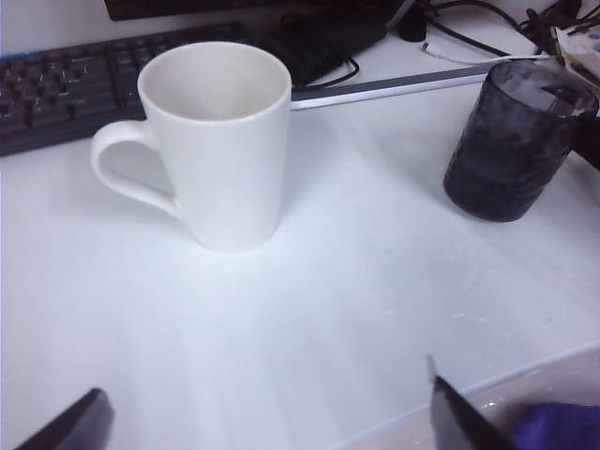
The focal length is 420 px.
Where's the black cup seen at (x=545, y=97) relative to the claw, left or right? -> right
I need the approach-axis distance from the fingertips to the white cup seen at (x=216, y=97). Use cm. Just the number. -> 23.1
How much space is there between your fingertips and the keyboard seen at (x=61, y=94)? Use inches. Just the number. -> 15.5
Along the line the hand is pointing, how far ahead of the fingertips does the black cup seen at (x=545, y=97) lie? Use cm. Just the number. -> 24.9
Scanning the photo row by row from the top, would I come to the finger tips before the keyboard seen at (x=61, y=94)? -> no
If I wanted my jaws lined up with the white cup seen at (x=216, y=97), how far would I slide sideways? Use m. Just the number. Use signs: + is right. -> -0.055
